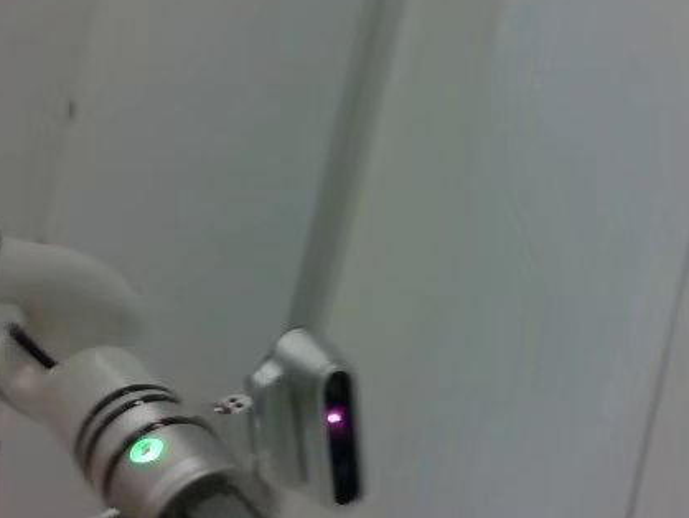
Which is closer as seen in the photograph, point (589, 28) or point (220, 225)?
point (589, 28)

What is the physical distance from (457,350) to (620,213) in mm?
267

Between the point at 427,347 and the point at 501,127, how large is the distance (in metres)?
0.25

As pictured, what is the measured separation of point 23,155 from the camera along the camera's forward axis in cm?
146.2

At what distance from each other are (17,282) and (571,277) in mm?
504

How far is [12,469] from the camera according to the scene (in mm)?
1541

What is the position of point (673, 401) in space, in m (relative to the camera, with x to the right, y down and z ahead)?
(0.245, 0.106, 0.733)

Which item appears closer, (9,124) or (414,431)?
(414,431)

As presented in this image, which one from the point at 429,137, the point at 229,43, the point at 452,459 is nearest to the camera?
the point at 452,459

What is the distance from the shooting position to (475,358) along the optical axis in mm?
999

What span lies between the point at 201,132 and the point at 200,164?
0.147ft

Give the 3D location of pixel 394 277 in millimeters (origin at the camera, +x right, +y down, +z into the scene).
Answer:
(61, 23, 1210)

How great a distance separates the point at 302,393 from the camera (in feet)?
1.66

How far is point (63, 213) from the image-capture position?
145.2 cm

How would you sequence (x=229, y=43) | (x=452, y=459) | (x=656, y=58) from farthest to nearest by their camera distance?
1. (x=229, y=43)
2. (x=452, y=459)
3. (x=656, y=58)

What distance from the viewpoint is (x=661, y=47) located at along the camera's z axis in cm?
83.0

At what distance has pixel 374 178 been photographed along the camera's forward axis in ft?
4.40

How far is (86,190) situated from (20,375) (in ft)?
3.06

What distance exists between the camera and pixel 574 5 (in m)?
0.96

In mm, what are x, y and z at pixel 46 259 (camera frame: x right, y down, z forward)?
(-160, 1, 552)

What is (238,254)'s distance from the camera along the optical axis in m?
1.48

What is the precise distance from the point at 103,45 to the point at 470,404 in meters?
0.78

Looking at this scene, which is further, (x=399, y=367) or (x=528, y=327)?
(x=399, y=367)
